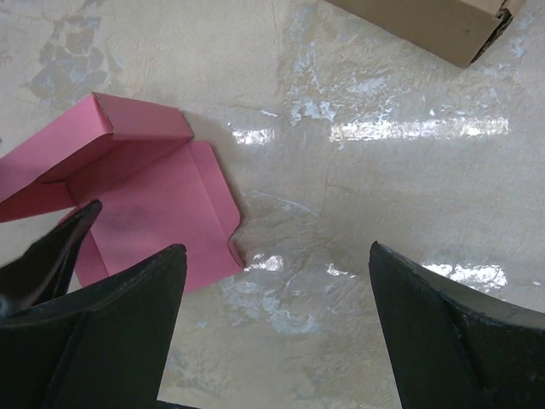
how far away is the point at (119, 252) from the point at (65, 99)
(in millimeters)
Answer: around 136 millimeters
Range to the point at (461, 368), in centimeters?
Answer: around 7.3 centimeters
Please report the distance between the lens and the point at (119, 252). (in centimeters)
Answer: around 27.5 centimeters
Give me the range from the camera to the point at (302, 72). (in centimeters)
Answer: around 21.9 centimeters
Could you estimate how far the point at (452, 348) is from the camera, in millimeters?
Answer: around 77 millimeters
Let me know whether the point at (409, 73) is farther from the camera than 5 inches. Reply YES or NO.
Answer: YES
